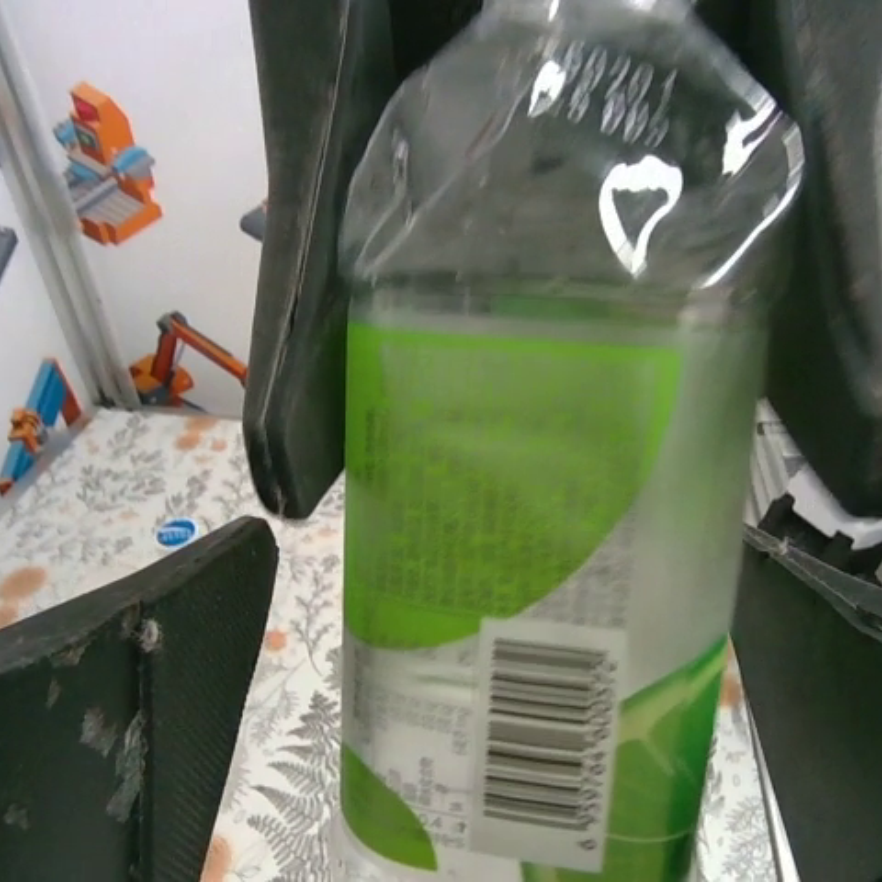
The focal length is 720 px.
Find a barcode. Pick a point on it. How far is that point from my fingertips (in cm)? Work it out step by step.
Where the fingertips would meet: pixel (491, 533), depth ≈ 14.9 cm
Barcode: pixel (552, 699), depth ≈ 8.6 cm
Ahead = object depth − fingertip depth = 8.6 − 14.9 = -6.3 cm
Right of the fingertips ≈ 0.7 cm
Down from the fingertips ≈ 1.2 cm
Total distance = √(ahead² + right² + down²) = √((-6.3)² + 0.7² + 1.2²) = 6.5 cm
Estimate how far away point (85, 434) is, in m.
0.82
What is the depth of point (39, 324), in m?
0.81
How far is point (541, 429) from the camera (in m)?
0.08
